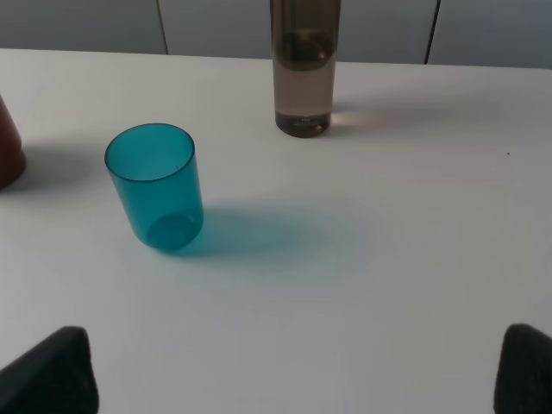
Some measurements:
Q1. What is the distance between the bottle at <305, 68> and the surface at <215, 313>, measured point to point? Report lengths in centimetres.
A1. 25.0 centimetres

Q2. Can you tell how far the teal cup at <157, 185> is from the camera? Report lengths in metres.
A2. 0.394 metres

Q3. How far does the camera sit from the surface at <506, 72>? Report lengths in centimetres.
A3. 66.3 centimetres

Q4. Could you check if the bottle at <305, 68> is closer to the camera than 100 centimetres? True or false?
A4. True

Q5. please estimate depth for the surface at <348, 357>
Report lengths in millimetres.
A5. 401 millimetres

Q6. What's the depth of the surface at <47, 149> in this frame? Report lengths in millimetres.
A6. 555 millimetres

